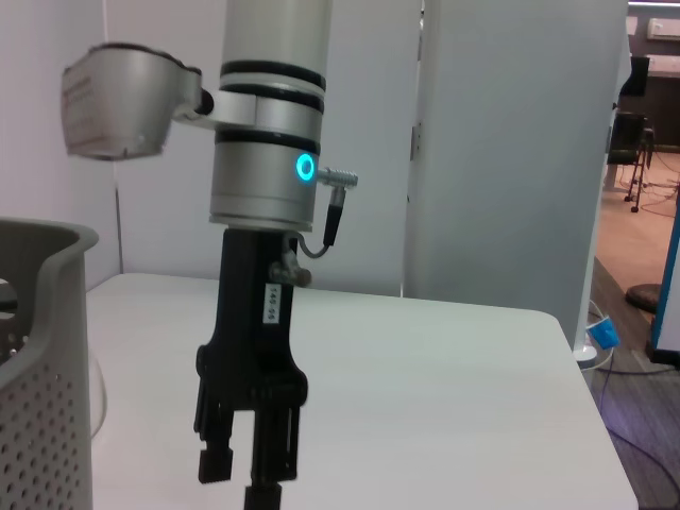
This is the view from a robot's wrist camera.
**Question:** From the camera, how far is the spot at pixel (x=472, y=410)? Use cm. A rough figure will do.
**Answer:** 56 cm

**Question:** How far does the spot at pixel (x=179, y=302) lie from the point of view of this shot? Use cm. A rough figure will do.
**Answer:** 78 cm

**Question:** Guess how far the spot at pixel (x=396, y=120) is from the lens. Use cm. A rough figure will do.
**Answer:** 81 cm

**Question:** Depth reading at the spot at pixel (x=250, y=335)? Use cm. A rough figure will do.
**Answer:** 30 cm

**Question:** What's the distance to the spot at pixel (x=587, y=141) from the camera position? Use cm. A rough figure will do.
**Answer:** 84 cm

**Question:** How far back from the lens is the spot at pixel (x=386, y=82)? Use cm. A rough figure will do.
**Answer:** 80 cm

